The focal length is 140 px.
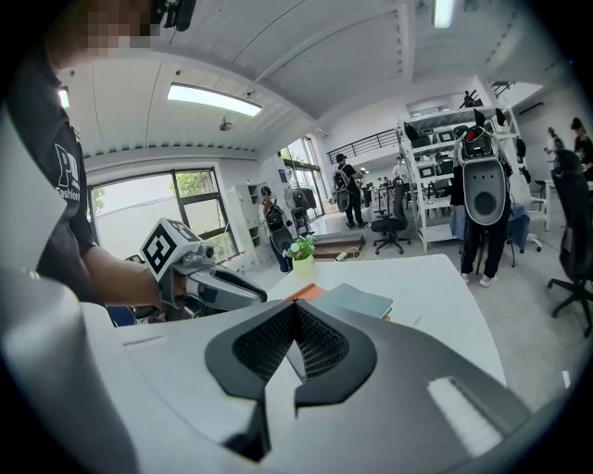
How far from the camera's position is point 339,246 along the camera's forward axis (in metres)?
2.637

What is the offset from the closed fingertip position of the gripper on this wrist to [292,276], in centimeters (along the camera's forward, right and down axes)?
(56.6, -2.0, 16.6)

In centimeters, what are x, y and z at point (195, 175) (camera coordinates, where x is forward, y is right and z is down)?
(254.6, -225.0, -124.1)

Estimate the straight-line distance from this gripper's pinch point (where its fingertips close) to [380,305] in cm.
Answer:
24.3

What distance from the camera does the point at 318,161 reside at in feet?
18.503

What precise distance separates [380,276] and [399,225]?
6.382 feet

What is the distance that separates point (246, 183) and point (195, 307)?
119.99 inches

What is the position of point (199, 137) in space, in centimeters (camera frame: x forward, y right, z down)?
(200.9, -183.7, -177.4)

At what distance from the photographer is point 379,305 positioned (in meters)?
0.242

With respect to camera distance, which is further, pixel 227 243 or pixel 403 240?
pixel 227 243

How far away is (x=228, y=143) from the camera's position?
8.636ft

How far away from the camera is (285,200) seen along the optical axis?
422.1cm

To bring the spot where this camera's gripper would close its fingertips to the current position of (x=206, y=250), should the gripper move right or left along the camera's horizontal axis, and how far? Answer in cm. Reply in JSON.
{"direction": "left", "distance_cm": 14.0}

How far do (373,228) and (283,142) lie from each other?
2.729 metres

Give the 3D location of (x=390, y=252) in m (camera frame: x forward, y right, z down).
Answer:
(1.970, 1.468, 0.322)

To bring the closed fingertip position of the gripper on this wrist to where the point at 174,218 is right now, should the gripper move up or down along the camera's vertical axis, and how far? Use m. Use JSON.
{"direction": "up", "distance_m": 0.323}

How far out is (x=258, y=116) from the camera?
6.766 feet

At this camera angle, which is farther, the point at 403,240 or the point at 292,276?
the point at 403,240

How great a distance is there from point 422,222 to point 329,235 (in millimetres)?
1940

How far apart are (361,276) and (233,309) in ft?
1.564

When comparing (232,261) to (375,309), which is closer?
(375,309)

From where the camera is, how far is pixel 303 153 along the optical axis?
5.338 m

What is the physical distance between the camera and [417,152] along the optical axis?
1.380 m

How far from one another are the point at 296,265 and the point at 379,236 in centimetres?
258.1

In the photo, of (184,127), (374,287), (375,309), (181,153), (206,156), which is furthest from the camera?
(206,156)

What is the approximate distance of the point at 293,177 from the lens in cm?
486.4

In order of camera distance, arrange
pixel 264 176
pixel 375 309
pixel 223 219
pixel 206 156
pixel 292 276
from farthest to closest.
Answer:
pixel 264 176 → pixel 223 219 → pixel 206 156 → pixel 292 276 → pixel 375 309
